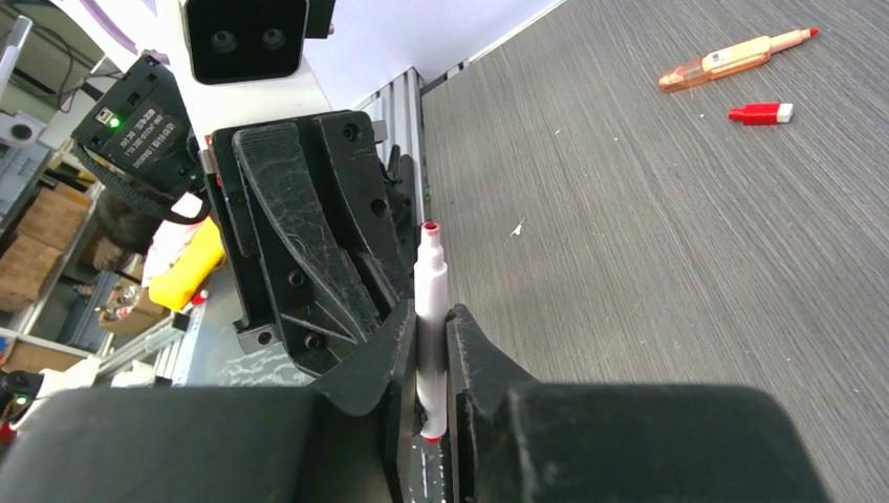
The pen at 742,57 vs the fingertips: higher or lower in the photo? higher
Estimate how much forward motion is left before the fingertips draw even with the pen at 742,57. ~291 millimeters
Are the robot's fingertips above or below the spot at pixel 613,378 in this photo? above
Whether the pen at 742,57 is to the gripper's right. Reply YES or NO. YES
